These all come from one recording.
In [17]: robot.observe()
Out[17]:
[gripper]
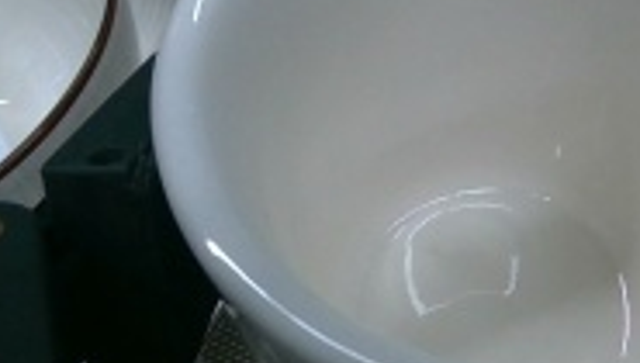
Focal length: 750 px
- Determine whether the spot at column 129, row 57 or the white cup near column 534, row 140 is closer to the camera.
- The white cup near column 534, row 140.
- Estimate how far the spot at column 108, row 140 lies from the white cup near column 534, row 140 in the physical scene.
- 2.5 in.
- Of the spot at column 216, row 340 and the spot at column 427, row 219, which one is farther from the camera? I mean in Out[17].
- The spot at column 216, row 340.
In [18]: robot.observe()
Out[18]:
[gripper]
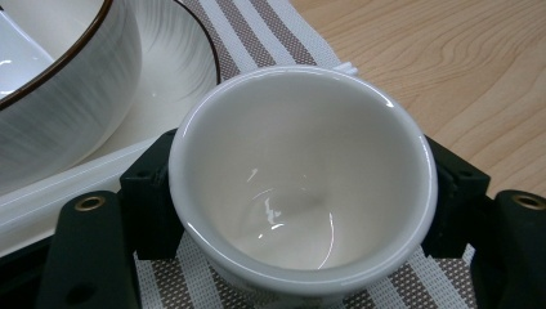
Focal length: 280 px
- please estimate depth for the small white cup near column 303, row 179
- 4.6 in.
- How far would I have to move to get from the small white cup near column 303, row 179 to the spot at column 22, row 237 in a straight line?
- 4.1 in.
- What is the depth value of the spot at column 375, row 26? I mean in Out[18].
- 7.7 in.
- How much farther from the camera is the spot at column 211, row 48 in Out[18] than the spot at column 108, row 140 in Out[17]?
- 2.4 in.
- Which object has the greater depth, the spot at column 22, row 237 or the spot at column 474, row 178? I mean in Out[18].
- The spot at column 22, row 237.
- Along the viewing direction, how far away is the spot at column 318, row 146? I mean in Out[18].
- 4.2 in.
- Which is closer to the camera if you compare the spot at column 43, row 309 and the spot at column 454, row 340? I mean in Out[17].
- The spot at column 43, row 309.
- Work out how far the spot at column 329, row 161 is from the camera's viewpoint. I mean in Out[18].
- 4.2 in.
